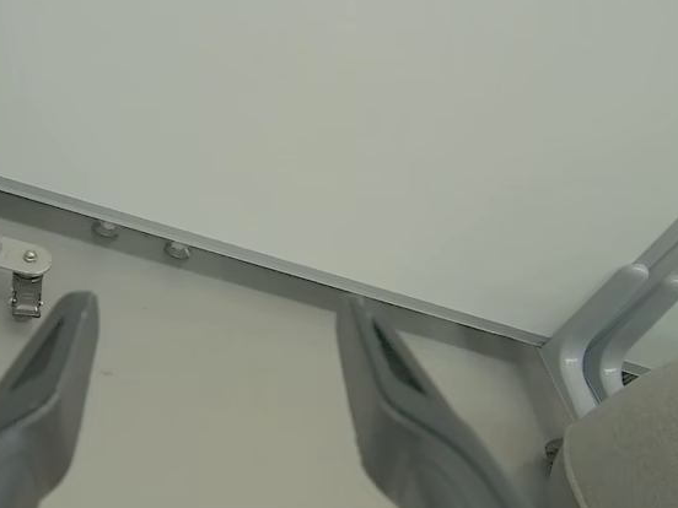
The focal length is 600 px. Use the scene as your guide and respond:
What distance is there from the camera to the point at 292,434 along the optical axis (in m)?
0.634

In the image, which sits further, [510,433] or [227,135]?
[510,433]

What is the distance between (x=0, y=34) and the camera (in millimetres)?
547

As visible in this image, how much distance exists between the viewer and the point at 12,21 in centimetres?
54.0

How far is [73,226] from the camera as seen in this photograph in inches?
26.99

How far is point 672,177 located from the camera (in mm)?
783

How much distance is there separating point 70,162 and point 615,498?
25.39 inches

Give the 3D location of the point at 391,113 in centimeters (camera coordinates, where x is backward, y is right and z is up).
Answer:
(-67.7, 5.1, 14.8)

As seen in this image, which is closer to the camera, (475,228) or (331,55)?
(331,55)

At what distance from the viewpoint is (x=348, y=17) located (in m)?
0.602

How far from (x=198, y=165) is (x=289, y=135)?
0.351 ft

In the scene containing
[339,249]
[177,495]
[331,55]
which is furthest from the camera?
[339,249]

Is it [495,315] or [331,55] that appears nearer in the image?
[331,55]

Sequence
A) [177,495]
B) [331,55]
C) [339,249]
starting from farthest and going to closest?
[339,249] > [331,55] > [177,495]

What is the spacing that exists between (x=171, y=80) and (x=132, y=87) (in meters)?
0.042

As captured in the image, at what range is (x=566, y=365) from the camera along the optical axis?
0.902 meters

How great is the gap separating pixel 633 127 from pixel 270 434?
1.663 feet

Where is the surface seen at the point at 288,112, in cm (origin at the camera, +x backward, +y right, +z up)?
(-65.5, -5.5, 15.0)

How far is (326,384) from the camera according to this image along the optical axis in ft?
2.349

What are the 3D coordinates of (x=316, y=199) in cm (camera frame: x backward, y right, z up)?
(-73.2, -2.9, 6.4)

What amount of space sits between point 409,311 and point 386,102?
33.9cm

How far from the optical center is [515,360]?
94.8 centimetres

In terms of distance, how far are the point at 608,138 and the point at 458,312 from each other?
279mm
